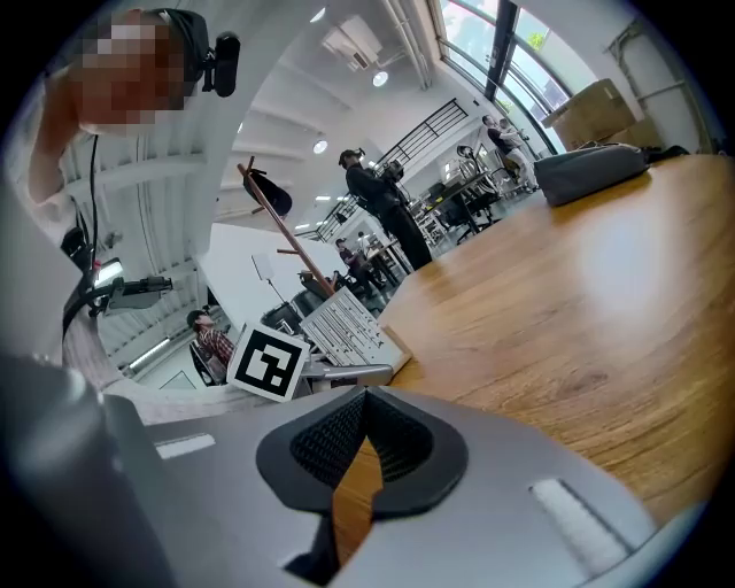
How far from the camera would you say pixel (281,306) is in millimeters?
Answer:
Pixel (281,306) sits about 2569mm away.
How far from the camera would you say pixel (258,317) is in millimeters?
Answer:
Pixel (258,317) sits about 2422mm away.
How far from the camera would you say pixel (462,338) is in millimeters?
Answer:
Pixel (462,338) sits about 214mm away.
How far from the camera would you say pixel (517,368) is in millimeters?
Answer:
Pixel (517,368) sits about 121mm away.
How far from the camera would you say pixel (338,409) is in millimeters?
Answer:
Pixel (338,409) sits about 75mm away.
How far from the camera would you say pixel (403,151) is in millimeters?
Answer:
Pixel (403,151) sits about 4709mm away.
